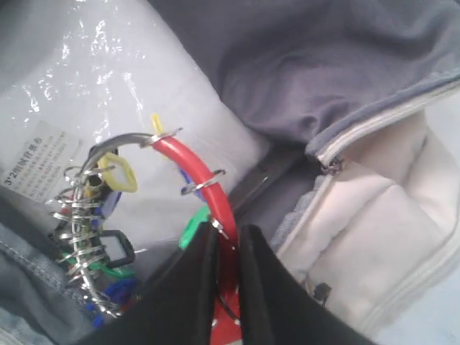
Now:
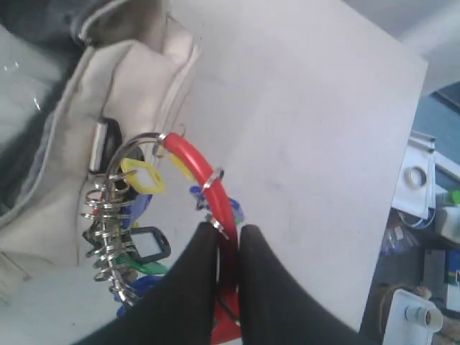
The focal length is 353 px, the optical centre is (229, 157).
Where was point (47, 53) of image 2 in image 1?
[247, 125]
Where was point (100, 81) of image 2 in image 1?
[329, 229]
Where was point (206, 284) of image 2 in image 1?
on the gripper
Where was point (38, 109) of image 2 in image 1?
hidden
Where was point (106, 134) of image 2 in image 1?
hidden
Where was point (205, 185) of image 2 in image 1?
moved
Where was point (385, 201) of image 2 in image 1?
out of view
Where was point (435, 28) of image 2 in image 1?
out of view
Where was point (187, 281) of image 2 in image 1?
on the gripper
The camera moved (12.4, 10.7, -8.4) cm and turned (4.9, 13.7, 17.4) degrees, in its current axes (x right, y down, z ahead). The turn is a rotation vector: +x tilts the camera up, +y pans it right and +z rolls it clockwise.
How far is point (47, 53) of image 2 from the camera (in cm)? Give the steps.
Match in image 1: (247, 125)
Lens distortion: small
With the camera's turn undone = (247, 125) rotated by (-4.9, -13.7, -17.4) degrees = (157, 164)
Parallax in y = 164 - 53 = 111 px
Pixels from centre = 164 - 157 = 7 px
Depth = (focal length × move down - pixels from centre × move ahead) / parallax = (353 × 10.7 - 7 × (-8.4)) / 111 = (3777.1 - (-58.8)) / 111 = 3835.9 / 111 = 34.6 cm
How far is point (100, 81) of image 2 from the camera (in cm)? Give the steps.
Match in image 1: (329, 229)
Lens distortion: small
With the camera's turn undone = (329, 229) rotated by (-4.9, -13.7, -17.4) degrees = (265, 237)
Parallax in x = 265 - 100 = 165 px
Pixels from centre = 265 - 229 = 36 px
Depth = (focal length × move right - pixels from centre × move ahead) / parallax = (353 × 12.4 - 36 × (-8.4)) / 165 = (4377.2 - (-302.4)) / 165 = 4679.6 / 165 = 28.4 cm
